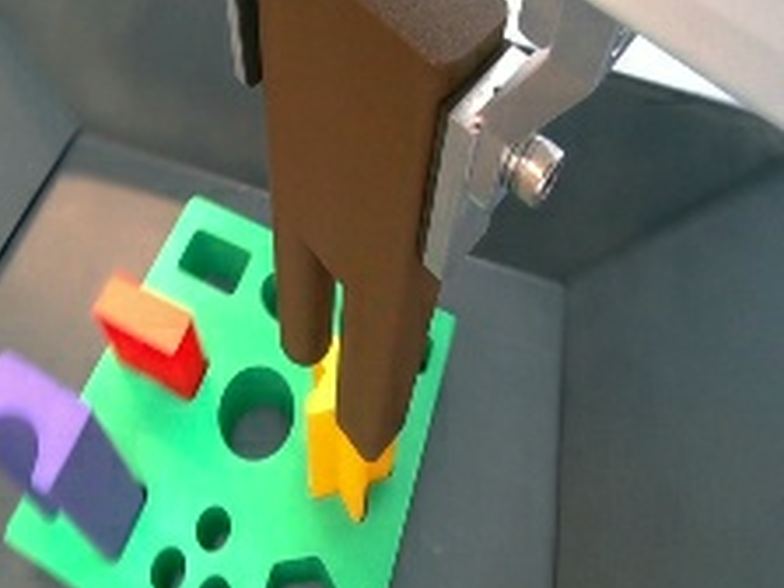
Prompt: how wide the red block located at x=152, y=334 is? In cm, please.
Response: 5.4 centimeters

